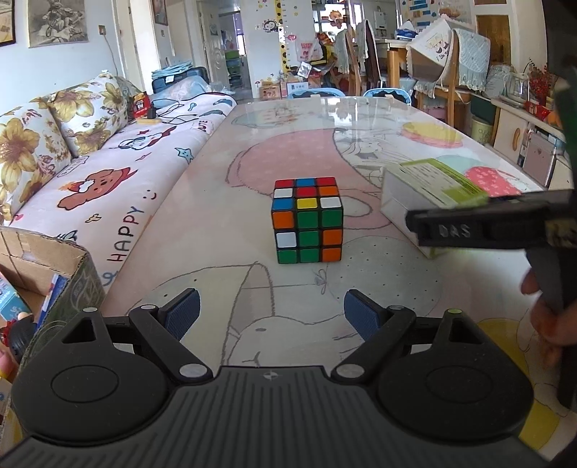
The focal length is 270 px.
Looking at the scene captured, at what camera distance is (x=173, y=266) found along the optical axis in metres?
0.244

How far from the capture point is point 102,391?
44 millimetres

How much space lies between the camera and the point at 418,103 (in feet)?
5.947

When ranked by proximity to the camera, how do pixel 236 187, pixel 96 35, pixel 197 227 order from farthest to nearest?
pixel 96 35 > pixel 236 187 > pixel 197 227

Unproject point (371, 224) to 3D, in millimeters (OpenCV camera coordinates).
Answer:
(98, -4, 258)

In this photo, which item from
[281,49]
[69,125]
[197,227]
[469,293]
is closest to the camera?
[469,293]

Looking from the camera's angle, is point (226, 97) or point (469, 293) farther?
point (226, 97)

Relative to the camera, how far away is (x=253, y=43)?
3349 millimetres

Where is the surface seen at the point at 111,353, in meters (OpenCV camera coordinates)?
(-0.045, 0.035, 0.059)

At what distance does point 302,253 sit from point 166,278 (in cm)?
12.6

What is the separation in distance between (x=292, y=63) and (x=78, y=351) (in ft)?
14.183

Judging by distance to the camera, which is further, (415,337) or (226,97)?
(226,97)

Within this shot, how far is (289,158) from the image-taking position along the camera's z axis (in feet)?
1.377

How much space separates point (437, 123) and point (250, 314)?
0.653m

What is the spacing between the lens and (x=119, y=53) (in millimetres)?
1483

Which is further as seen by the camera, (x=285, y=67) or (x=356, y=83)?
(x=285, y=67)

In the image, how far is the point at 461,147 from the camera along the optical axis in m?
0.416

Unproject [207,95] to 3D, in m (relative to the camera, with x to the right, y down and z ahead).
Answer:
(-0.417, -0.843, 1.515)

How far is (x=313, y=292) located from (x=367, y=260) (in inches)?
2.24

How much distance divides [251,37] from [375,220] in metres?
4.205

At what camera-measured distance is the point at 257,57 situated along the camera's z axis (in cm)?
348.7

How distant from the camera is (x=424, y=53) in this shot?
1343mm

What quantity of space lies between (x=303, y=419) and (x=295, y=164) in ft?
1.252
